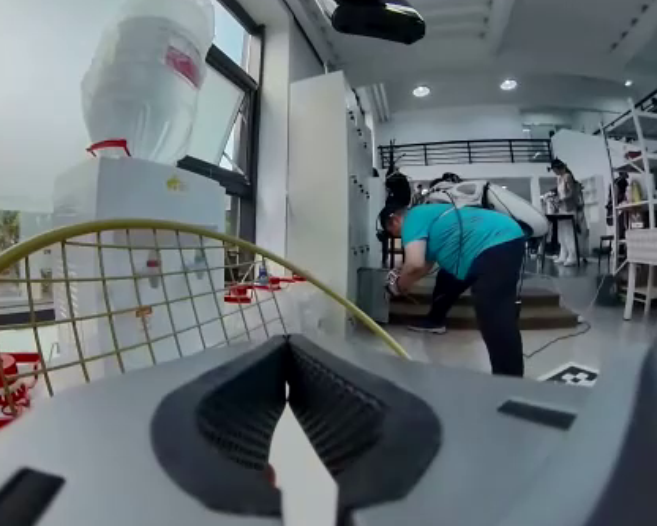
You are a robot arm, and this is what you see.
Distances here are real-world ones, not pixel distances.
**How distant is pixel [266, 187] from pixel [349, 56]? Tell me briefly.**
Estimated: 2.15 m.

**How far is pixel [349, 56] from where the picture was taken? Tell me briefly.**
Approximately 2.20 m.

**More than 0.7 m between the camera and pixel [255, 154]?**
yes

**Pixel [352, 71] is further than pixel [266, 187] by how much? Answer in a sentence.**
It's 0.83 m farther away.

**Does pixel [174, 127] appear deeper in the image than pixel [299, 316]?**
no

